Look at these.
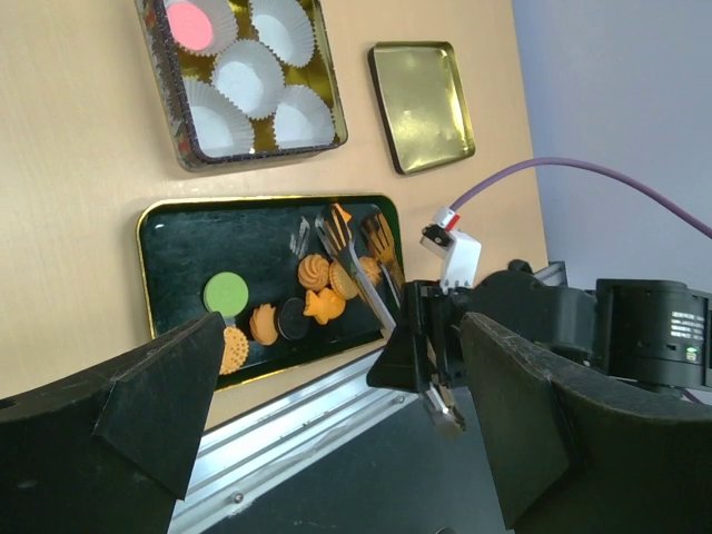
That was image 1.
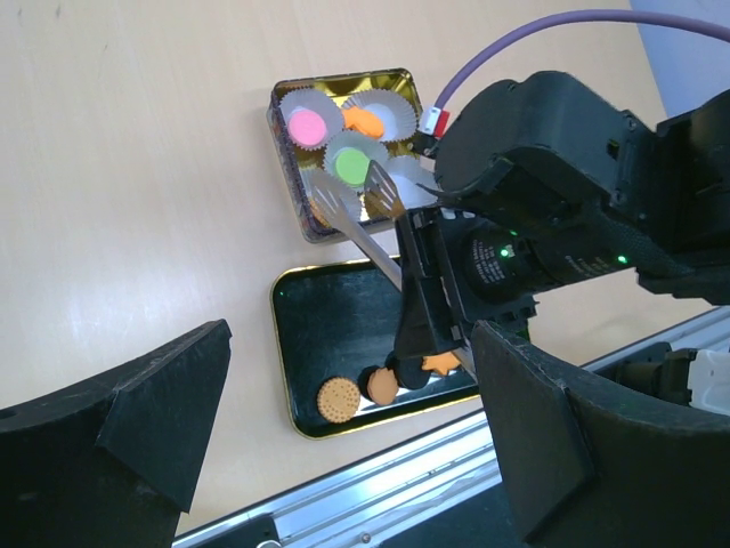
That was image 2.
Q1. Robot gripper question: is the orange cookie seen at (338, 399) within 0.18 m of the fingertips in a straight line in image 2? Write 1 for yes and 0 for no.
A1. 0

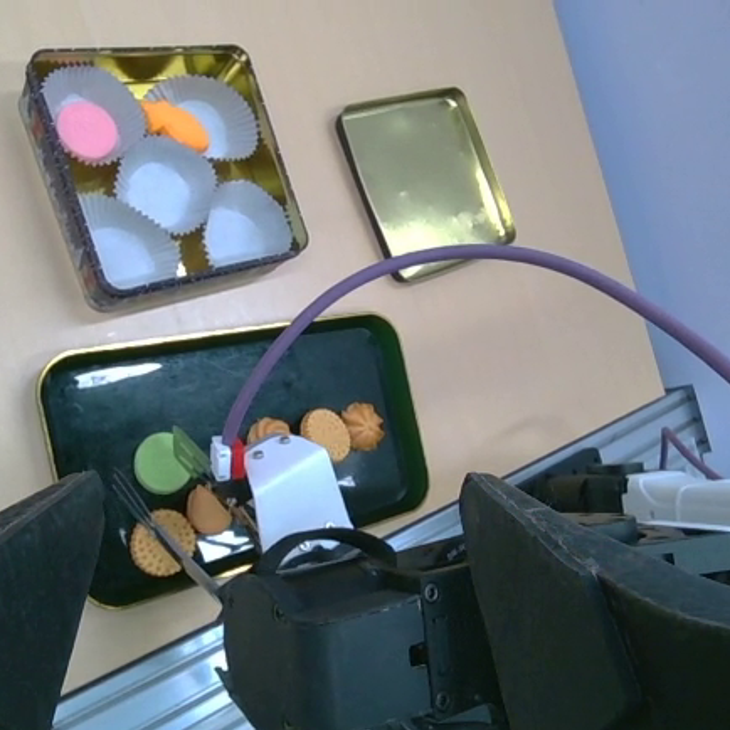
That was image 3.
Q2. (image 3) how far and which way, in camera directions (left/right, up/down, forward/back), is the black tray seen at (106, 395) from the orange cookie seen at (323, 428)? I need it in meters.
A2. left 0.159, up 0.025, back 0.069

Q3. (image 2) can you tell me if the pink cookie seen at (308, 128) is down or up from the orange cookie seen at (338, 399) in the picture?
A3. up

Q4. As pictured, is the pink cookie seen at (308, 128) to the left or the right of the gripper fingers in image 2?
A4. left

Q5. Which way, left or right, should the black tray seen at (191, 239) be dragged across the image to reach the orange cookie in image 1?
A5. right

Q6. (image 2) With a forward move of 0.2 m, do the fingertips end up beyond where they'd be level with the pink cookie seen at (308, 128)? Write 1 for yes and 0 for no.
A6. 0

